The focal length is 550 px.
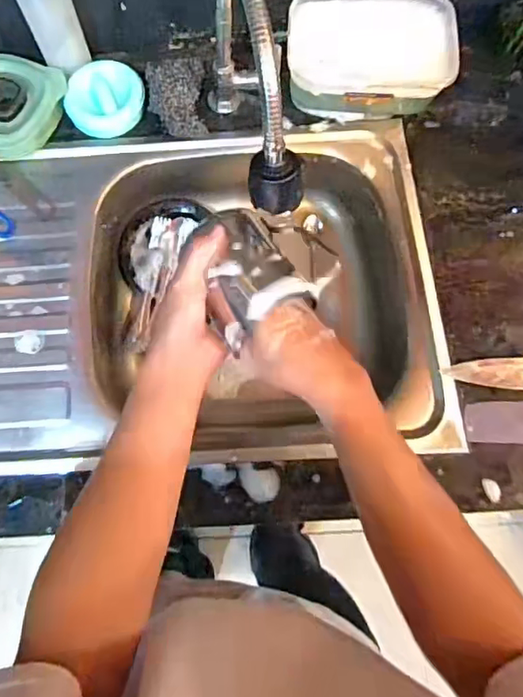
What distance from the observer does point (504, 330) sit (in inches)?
26.07

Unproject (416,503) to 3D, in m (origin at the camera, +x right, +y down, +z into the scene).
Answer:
(0.103, 0.100, 0.421)

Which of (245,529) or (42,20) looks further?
(245,529)

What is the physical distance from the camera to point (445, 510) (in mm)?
427

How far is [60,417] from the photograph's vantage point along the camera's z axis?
0.618m

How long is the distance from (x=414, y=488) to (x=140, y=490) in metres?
0.196

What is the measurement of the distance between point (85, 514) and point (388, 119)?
1.848 feet

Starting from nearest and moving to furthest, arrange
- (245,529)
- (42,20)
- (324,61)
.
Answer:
(42,20) → (324,61) → (245,529)

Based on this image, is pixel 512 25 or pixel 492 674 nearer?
pixel 492 674

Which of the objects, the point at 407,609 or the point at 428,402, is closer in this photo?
the point at 407,609

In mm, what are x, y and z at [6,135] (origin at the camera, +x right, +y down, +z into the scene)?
(-320, -265, 624)

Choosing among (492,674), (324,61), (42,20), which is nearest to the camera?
(492,674)

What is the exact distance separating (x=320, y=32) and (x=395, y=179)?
20.5 centimetres

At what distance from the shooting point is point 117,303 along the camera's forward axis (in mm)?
727

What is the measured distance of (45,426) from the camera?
616 millimetres

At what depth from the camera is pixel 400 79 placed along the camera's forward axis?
64.2 centimetres

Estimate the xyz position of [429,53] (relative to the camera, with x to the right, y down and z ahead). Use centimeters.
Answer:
(20.6, -36.1, 63.8)

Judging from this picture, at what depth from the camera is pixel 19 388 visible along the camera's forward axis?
620 millimetres

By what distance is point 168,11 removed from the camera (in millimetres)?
644

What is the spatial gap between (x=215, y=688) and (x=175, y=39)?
2.307 ft

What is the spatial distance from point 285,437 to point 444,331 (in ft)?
0.770

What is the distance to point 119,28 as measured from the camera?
642 millimetres

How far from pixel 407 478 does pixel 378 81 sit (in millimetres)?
467
